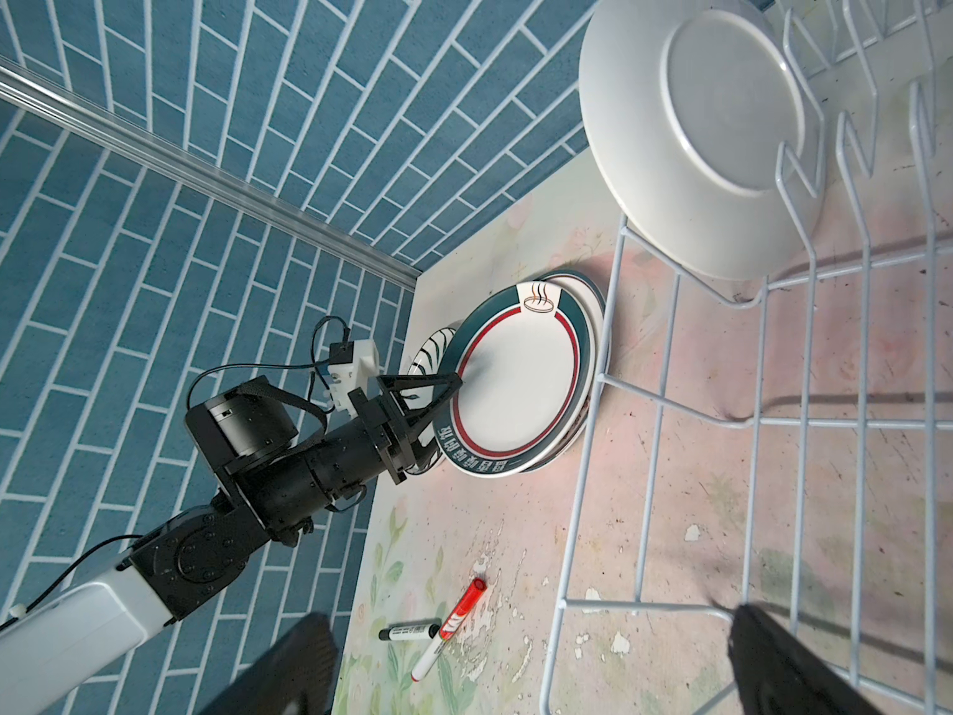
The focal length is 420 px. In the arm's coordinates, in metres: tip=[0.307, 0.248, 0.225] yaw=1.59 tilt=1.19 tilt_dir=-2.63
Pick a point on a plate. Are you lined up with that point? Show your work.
Plate: at (687, 84)
Where the gripper would land if it went straight down: (834, 629)
Error right in the image ≈ 0.045 m (as if seen from straight overhead; perspective puts the point's pixel left of the landing spot)
Error up in the image ≈ 0.243 m
Image right, in the arm's axes = (cos(yaw), sin(yaw)) = (cos(1.59), sin(1.59)) = (-0.019, 1.000)
Image up, in the arm's axes = (-sin(yaw), cos(yaw)) = (-1.000, -0.019)
Move = error right × image right + error up × image up = 0.045 × (-0.019, 1.000) + 0.243 × (-1.000, -0.019) = (-0.244, 0.040) m
Target = tip + move = (0.307, 0.248) + (-0.244, 0.040) = (0.063, 0.288) m
Distance to move = √((-0.244)² + 0.040²) = 0.247 m
Lined up (within 0.02 m)? 0.247 ≥ 0.02, so no
